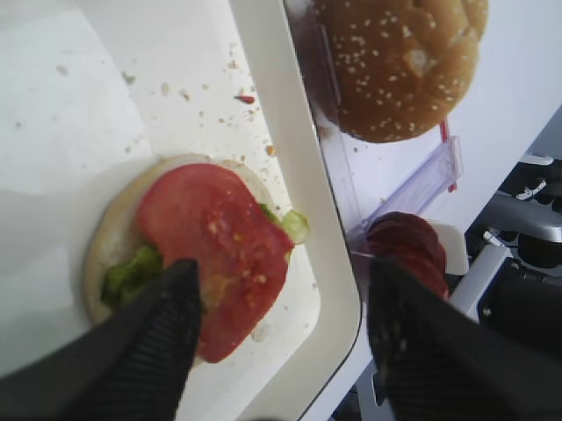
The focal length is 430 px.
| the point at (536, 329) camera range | 372 millimetres |
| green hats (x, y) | not in this picture |
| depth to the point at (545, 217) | 951 millimetres |
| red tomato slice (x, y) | (212, 238) |
